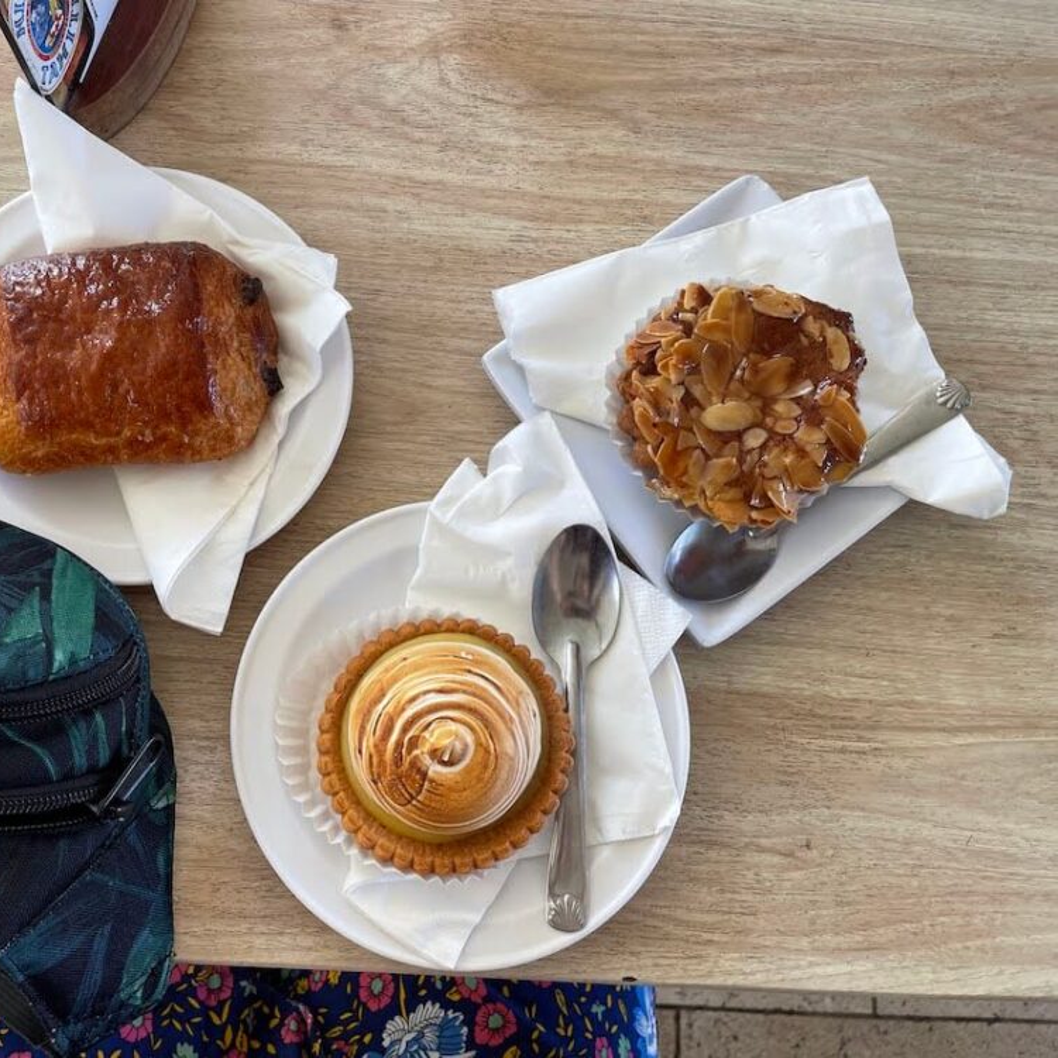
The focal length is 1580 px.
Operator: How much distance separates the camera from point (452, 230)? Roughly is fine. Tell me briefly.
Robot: By my estimate, point (452, 230) is 59 cm from the camera.
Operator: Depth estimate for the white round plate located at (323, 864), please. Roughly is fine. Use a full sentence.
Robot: The distance between the lens and the white round plate located at (323, 864) is 53 cm.
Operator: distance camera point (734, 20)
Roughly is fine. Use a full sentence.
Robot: Relative to the camera, point (734, 20) sits at a depth of 62 cm.
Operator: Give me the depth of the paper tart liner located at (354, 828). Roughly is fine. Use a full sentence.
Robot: The camera is separated from the paper tart liner located at (354, 828) by 52 cm.
